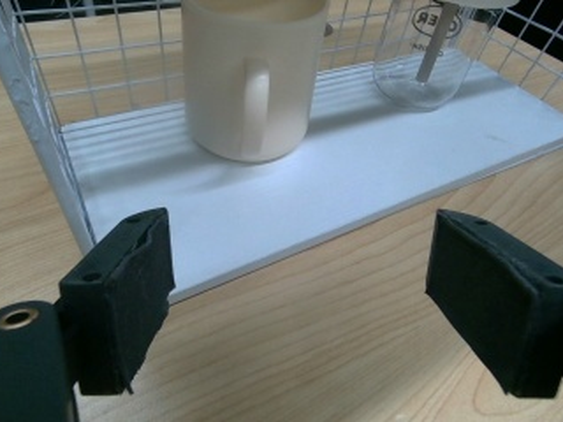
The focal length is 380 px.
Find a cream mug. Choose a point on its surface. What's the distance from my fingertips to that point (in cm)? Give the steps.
Where the fingertips would meet: pixel (294, 236), depth ≈ 11.4 cm
Cream mug: pixel (252, 39), depth ≈ 18.7 cm
Ahead = object depth - fingertip depth = 18.7 - 11.4 = 7.3 cm
Right of the fingertips ≈ -1.4 cm
Down from the fingertips ≈ -9.2 cm
Total distance = sqrt(ahead^2 + right^2 + down^2) = sqrt(7.3^2 + (-1.4)^2 + (-9.2)^2) = 11.8 cm
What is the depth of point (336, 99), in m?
0.310
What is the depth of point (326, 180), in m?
0.248
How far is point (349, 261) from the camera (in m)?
0.228
